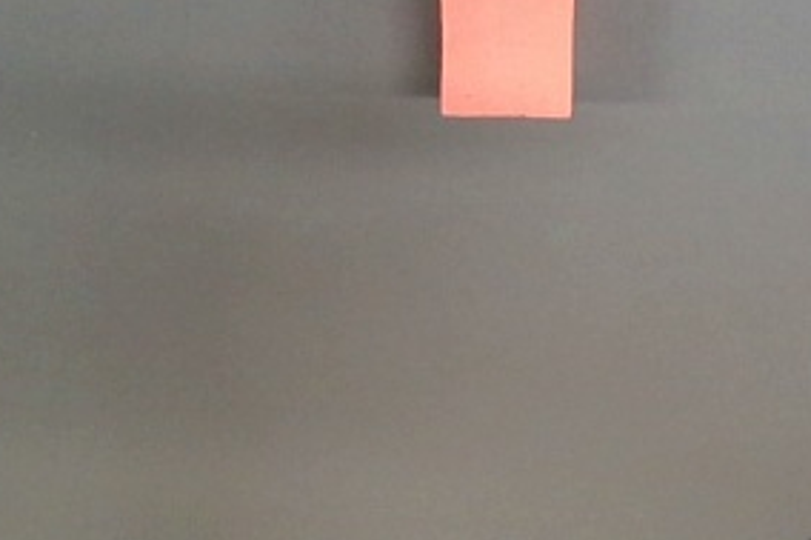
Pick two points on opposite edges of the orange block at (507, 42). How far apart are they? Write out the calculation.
True span ≈ 5.6 cm
Endpoints: (444, 42), (572, 42)
Span in the image = 572 − 444 = 128 px
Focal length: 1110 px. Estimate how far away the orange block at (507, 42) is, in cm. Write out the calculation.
Depth = focal length × true span / span in the image = 1110 × 5.6 / 128 = 48.6 cm
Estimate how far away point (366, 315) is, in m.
0.599
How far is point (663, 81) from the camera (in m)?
0.554
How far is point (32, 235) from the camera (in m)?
0.583
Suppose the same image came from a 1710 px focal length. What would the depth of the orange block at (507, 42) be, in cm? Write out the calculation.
Depth = focal length × true span / span in the image = 1710 × 5.6 / 128 = 74.8 cm
